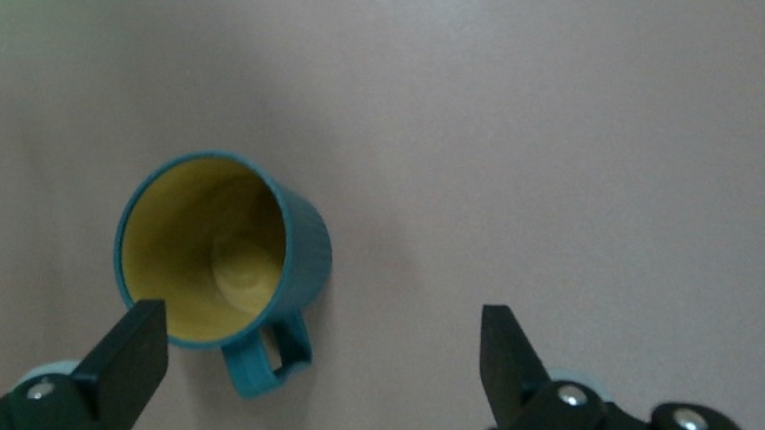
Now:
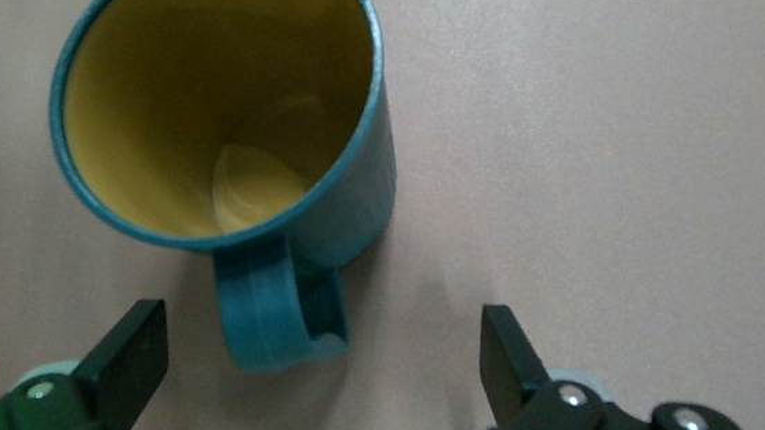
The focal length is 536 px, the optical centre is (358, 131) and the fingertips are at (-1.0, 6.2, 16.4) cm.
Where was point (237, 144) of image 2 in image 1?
[223, 235]
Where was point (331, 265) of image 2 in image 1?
[296, 308]
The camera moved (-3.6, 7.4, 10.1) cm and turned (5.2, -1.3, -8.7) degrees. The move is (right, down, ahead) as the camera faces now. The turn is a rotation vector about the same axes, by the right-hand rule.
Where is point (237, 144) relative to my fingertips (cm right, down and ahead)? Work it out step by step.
In image 1: (223, 235)
Lens distortion: small
Without the rotation = (223, 235) rotated by (-5.2, 1.3, 8.7) degrees = (215, 264)
Parallax in y = 264 − 144 = 120 px
Pixels from centre = 264 − 131 = 133 px
Depth = (focal length × move down − pixels from centre × move ahead) ÷ parallax = (536 × 7.4 − 133 × 10.1) ÷ 120 = (3966.4 − 1343.3) ÷ 120 = 2623.1 ÷ 120 = 21.9 cm
Right of the camera = (x − centre x) × depth ÷ focal length = (237 − 358) × 21.9 ÷ 536 = -4.9 cm
Down from the camera = (y − centre y) × depth ÷ focal length = (144 − 131) × 21.9 ÷ 536 = 0.5 cm
From the fingertips = (right, down, depth) − fingertips = (-4.9, 0.5, 21.9) − (-1.0, 6.2, 16.4) = (-3.9, -5.7, 5.5) cm
Would closing now pinch that exact spot? no
